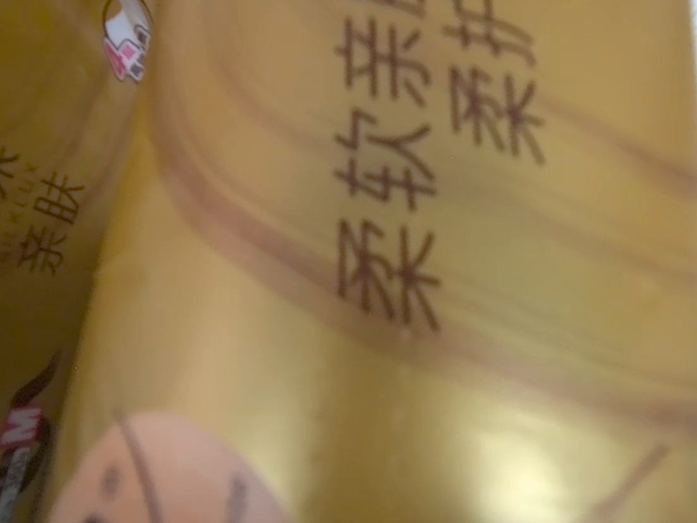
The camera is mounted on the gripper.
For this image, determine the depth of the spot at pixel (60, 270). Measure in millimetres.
115 mm.
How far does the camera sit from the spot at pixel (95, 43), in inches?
4.5 in.
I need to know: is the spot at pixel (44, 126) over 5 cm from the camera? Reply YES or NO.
YES.
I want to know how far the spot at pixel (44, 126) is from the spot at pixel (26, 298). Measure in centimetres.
3.8 cm.
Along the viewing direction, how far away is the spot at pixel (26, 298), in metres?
0.107 m.
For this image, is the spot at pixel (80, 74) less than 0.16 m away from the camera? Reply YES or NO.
YES.
